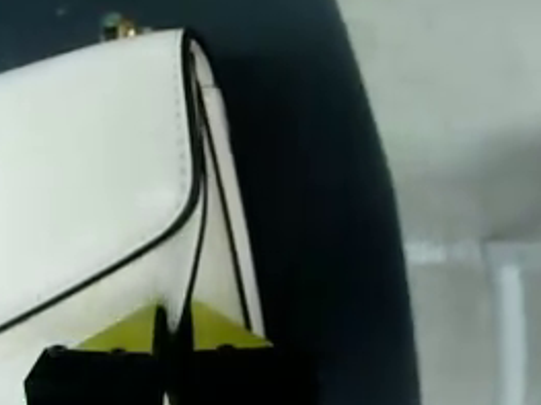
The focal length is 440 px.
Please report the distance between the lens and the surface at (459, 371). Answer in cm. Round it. Maybe 85 centimetres.
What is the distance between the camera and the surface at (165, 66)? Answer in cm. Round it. 12 centimetres, roughly.
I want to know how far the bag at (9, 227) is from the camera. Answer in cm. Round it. Roughly 12 centimetres.
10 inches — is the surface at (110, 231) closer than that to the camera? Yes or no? yes
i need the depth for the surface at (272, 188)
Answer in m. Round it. Maybe 0.17 metres.
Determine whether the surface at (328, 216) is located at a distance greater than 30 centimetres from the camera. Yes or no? no
